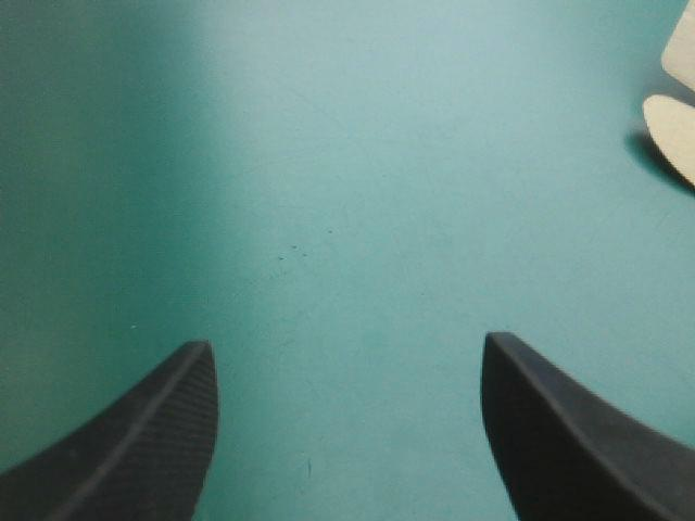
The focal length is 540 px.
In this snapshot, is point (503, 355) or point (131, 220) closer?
point (503, 355)

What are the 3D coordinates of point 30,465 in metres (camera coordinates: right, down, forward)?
(-0.042, 0.031, 0.073)

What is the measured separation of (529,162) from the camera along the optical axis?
0.434 metres

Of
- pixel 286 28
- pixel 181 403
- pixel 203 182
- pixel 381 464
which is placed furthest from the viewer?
pixel 286 28

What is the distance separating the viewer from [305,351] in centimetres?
30.6

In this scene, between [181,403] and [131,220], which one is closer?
[181,403]

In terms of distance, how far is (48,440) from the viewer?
0.264 m

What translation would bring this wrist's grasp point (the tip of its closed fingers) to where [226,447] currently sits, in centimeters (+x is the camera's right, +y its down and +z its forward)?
(-6.0, 7.5, 14.8)

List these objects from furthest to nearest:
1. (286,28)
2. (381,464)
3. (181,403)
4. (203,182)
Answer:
(286,28) > (203,182) > (381,464) > (181,403)

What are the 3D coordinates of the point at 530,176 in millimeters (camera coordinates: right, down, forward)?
(147, -45, 423)

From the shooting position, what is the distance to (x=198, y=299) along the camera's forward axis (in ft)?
1.057

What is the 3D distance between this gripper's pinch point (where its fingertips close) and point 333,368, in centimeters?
18.6

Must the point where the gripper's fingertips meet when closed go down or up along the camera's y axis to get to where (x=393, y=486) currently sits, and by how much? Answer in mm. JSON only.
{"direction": "down", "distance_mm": 92}

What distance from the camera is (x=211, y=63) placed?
0.481m

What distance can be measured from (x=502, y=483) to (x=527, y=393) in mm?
206

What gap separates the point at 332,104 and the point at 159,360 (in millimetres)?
261

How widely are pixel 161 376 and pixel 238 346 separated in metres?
0.210

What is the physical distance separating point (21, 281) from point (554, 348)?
12.52 inches

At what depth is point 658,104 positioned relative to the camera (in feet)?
1.627

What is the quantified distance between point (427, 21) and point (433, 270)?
327 mm

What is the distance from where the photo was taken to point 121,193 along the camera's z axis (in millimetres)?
372

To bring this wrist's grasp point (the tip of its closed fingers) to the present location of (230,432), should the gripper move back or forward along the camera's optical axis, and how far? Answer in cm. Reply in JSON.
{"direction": "forward", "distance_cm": 15.3}

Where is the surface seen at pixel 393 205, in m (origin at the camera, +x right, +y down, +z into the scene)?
(0.036, -0.020, 0.388)

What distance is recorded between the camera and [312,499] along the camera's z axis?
256 mm

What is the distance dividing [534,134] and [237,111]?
25.0cm

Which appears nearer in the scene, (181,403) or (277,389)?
(181,403)

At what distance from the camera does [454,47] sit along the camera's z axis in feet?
1.760
